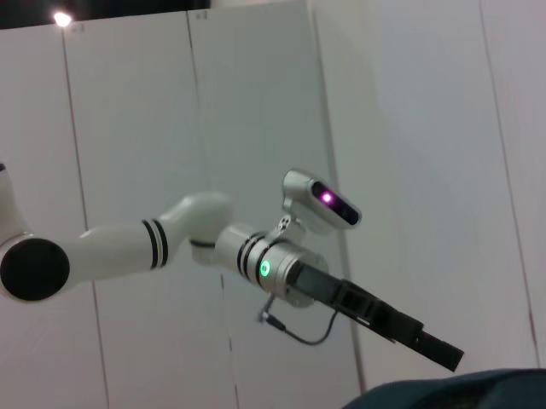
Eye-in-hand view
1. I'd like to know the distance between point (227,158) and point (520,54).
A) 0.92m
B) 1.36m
A
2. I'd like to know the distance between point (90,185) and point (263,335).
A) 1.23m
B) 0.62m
B
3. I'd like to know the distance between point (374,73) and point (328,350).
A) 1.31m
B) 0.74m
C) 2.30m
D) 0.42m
B
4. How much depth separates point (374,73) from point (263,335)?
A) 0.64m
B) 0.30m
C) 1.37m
B
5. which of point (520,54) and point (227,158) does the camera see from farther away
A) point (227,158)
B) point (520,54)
A
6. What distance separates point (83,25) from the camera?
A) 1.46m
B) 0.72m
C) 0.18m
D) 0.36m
A
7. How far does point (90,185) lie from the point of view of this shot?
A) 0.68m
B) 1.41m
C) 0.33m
B
